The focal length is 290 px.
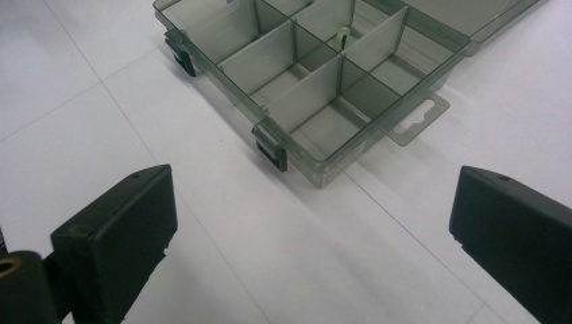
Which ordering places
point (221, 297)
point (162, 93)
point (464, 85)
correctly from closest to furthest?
point (221, 297), point (464, 85), point (162, 93)

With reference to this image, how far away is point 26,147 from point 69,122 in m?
0.036

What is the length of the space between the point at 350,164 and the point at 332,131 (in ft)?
0.102

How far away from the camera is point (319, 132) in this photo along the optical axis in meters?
0.206

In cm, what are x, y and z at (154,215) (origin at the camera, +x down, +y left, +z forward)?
(1.5, 3.5, 7.9)

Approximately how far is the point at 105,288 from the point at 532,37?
313 millimetres

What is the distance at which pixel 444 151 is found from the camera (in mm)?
193

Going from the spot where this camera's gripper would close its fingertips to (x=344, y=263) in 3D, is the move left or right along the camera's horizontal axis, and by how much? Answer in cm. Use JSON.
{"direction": "right", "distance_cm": 2.5}

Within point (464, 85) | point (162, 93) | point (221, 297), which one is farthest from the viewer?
point (162, 93)

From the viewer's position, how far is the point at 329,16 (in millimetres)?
228

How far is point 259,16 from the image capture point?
237 millimetres

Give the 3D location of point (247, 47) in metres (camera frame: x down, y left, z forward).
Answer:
(-0.075, 0.025, 0.194)

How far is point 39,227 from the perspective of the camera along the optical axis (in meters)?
0.196

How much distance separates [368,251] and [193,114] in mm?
160

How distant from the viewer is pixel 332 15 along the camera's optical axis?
9.01 inches

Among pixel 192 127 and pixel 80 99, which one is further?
pixel 80 99

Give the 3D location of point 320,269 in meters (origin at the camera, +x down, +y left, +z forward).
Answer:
(0.061, -0.020, 0.167)

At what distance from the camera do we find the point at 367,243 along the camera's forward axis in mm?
171

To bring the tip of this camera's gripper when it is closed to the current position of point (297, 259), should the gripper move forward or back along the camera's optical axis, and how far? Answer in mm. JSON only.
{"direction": "forward", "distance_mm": 58}

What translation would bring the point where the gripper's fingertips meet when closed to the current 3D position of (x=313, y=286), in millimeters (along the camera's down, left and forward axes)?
(63, -7, 51)

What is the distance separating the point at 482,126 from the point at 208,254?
7.83 inches

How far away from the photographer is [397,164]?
19.2cm

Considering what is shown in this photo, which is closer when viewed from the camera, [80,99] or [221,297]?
[221,297]

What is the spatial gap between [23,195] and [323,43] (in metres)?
0.236

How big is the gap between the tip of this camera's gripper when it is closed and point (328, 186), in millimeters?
79

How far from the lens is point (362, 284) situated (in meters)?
0.162

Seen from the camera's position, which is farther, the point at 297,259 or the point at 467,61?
the point at 467,61
